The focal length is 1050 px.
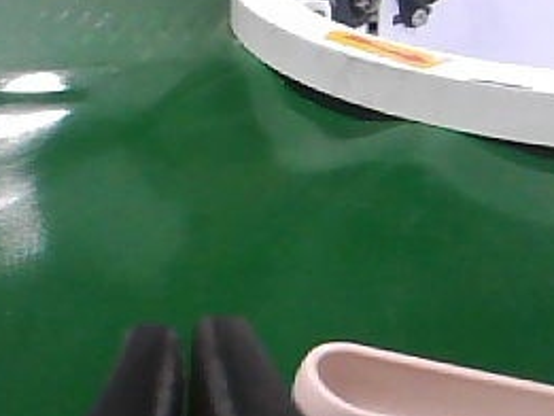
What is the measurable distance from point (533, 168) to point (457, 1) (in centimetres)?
54.7

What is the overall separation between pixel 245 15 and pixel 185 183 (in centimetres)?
21.3

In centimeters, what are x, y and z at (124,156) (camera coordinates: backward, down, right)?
(-58.9, -2.9, -8.7)

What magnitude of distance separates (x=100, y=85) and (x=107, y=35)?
4.65 inches

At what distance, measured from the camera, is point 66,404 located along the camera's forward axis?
0.387 meters

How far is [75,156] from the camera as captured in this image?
58.9cm

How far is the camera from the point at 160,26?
0.811 meters

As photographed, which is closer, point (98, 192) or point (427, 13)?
point (98, 192)

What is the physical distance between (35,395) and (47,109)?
299mm

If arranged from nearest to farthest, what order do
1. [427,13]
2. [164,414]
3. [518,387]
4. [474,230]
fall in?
[164,414] < [518,387] < [474,230] < [427,13]

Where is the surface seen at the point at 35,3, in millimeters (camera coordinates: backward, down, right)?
(-883, -177, -209)

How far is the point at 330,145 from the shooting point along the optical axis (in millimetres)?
605

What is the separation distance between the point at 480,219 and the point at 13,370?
9.45 inches

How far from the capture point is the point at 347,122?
0.635m

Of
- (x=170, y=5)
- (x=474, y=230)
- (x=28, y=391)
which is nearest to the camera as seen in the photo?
(x=28, y=391)

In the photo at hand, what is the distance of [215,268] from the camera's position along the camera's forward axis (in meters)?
0.478

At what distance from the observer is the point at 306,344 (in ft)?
1.398

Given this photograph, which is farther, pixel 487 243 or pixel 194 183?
pixel 194 183

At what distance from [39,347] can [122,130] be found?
0.226 meters

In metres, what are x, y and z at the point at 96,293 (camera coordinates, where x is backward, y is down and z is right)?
(-0.457, 0.038, -0.079)

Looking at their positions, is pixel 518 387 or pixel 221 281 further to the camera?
pixel 221 281

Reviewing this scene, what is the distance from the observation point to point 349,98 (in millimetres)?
645

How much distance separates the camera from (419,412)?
0.858ft
